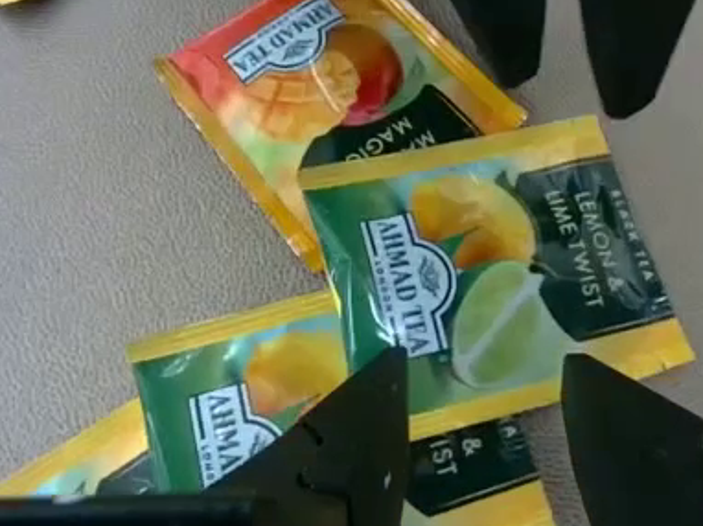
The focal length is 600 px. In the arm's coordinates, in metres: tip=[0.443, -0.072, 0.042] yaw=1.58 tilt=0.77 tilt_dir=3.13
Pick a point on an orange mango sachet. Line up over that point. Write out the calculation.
Orange mango sachet: pixel (334, 91)
Going straight down, the gripper lands at: (488, 391)
Offset right in the picture ≈ -0.035 m
Offset up in the picture ≈ 0.073 m
Picture right, in the arm's axes = (cos(yaw), sin(yaw)) = (cos(1.58), sin(1.58)) = (-0.009, 1.000)
Picture up, in the arm's axes = (-sin(yaw), cos(yaw)) = (-1.000, -0.009)
Move = offset right · picture right + offset up · picture up = -0.035 · (-0.009, 1.000) + 0.073 · (-1.000, -0.009) = (-0.073, -0.036) m
New position = tip + move = (0.443, -0.072) + (-0.073, -0.036) = (0.370, -0.108) m
Length of the move = √((-0.073)² + (-0.036)²) = 0.081 m
Lined up to begin with (within 0.02 m)? 0.081 ≥ 0.02, so no
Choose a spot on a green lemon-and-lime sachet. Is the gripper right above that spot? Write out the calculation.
Green lemon-and-lime sachet: pixel (481, 256)
Going straight down, the gripper lands at: (488, 391)
Offset right in the picture ≈ -0.001 m
Offset up in the picture ≈ 0.028 m
Picture right, in the arm's axes = (cos(yaw), sin(yaw)) = (cos(1.58), sin(1.58)) = (-0.009, 1.000)
Picture up, in the arm's axes = (-sin(yaw), cos(yaw)) = (-1.000, -0.009)
Move = offset right · picture right + offset up · picture up = -0.001 · (-0.009, 1.000) + 0.028 · (-1.000, -0.009) = (-0.028, -0.001) m
New position = tip + move = (0.443, -0.072) + (-0.028, -0.001) = (0.415, -0.073) m
Length of the move = √((-0.028)² + (-0.001)²) = 0.028 m
Lined up (within 0.02 m)? 0.028 ≥ 0.02, so no
